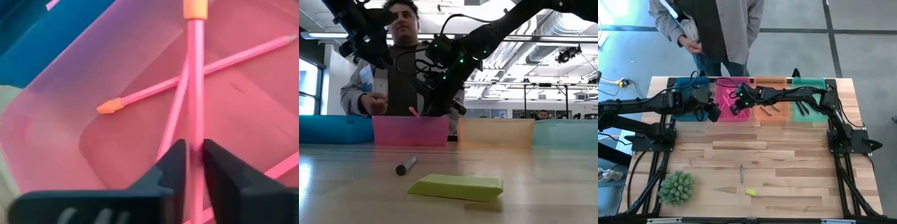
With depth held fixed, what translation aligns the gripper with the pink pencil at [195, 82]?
Left 0.1 in, up 1.4 in
